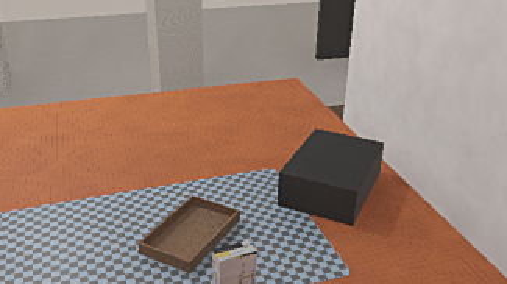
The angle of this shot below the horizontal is 28 deg.
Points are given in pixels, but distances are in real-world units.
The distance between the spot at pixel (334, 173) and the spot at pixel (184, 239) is 0.236 metres.
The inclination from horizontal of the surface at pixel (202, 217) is 1 deg.
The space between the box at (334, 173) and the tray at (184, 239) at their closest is 0.068 metres.
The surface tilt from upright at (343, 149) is 90 deg.
